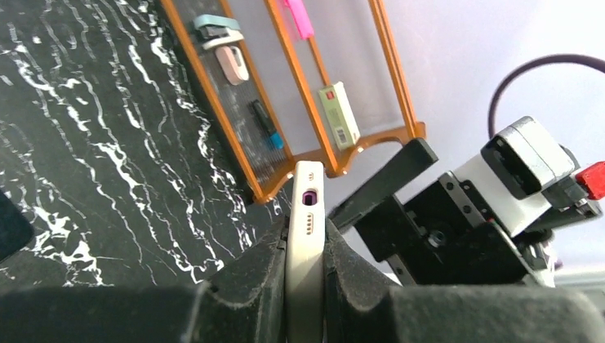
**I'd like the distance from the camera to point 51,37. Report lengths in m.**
0.374 m

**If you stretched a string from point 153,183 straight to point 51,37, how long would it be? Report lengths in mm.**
188 mm

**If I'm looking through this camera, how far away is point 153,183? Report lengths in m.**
0.448 m

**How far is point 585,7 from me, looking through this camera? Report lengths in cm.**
56.1 cm

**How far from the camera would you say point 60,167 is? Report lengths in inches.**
13.8 in

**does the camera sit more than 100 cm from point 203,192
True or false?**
False

